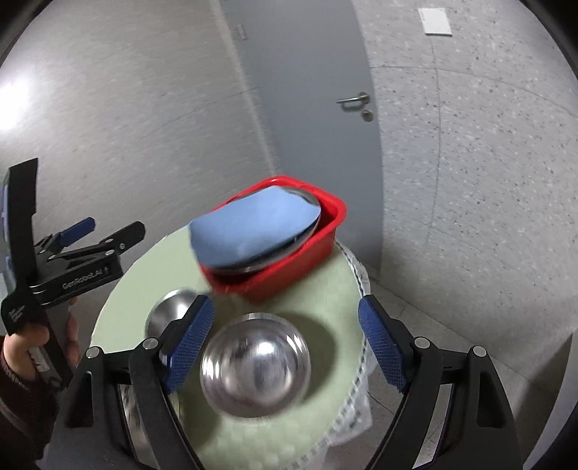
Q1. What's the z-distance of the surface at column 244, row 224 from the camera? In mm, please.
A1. about 323 mm

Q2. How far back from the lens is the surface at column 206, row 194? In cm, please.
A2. about 126 cm

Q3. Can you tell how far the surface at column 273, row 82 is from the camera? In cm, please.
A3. about 93 cm

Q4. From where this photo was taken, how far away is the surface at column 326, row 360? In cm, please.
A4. about 21 cm

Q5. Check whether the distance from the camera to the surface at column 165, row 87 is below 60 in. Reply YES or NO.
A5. YES

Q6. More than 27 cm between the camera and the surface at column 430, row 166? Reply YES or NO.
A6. YES

